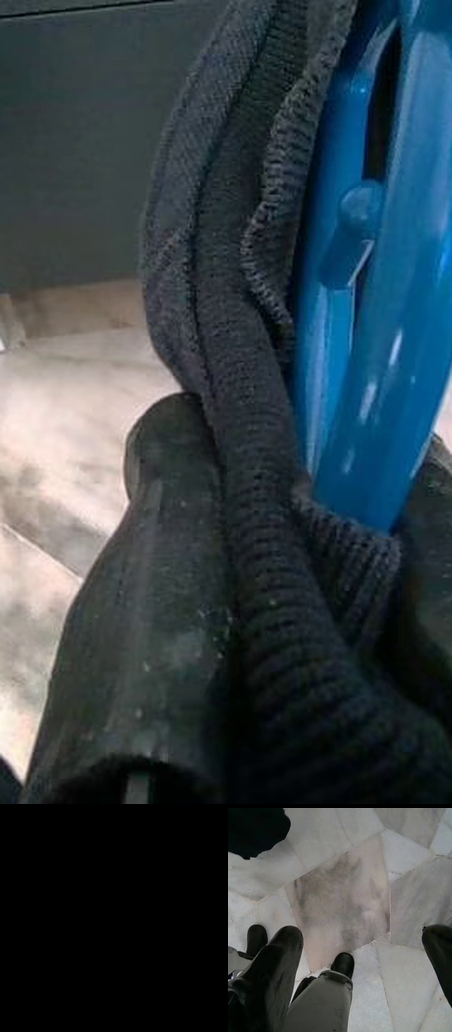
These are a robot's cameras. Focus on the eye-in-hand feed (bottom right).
How far is the marble floor at <344, 892> from me, looking through this camera? Roughly is fine. -> approx. 648 millimeters
I want to know how far the spot at pixel <429, 835> is from the camera. Roughly is fine. -> approx. 644 millimeters
what depth is the spot at pixel <436, 968> at
Roughly is fine. -> approx. 91 millimeters
What's the range from the camera to the spot at pixel <361, 834>? Roughly is fine. -> approx. 653 millimeters
